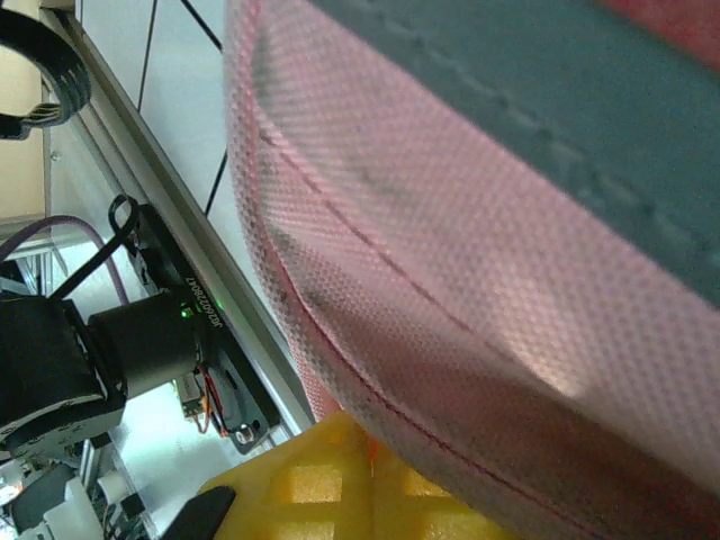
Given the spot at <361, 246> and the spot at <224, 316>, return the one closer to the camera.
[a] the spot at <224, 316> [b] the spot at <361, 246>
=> [b]
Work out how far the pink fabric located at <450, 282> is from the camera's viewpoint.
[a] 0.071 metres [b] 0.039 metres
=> [a]
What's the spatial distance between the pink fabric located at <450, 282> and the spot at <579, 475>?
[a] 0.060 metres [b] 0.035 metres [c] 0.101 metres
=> [b]
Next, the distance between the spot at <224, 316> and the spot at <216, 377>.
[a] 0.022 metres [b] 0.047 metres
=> [b]
